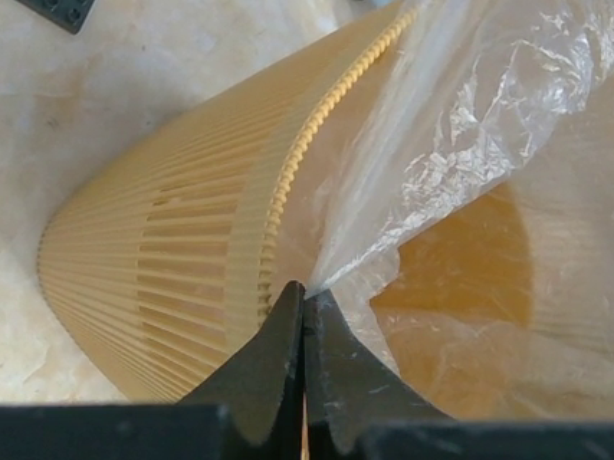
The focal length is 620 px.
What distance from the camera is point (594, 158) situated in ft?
0.931

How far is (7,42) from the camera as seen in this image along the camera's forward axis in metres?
0.391

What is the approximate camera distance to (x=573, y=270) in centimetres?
30.6

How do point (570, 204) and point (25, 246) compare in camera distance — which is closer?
point (570, 204)

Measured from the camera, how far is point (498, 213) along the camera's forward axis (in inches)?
12.92

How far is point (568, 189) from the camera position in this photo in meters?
0.297

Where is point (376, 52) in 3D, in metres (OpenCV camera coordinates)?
(0.019, -0.048, 0.169)

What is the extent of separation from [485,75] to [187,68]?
0.332m

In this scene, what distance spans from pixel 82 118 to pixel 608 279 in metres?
0.336

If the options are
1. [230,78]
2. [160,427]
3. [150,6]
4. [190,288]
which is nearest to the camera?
[160,427]

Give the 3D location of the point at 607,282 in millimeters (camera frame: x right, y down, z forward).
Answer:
(143, 25, 294)

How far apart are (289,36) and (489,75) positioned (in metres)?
0.375

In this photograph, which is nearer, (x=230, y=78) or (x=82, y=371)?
(x=82, y=371)

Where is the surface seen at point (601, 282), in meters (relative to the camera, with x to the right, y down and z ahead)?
(0.141, 0.025, 0.296)

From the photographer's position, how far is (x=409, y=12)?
0.175 meters

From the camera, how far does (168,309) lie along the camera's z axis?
21.1 centimetres

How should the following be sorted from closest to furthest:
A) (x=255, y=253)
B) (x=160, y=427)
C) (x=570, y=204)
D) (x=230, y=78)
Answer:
1. (x=160, y=427)
2. (x=255, y=253)
3. (x=570, y=204)
4. (x=230, y=78)

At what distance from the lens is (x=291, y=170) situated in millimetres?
159

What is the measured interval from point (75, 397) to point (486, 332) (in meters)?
0.271

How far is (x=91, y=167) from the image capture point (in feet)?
1.388

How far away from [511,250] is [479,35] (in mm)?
171

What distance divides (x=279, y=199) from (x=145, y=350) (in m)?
0.109

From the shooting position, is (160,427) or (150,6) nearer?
(160,427)
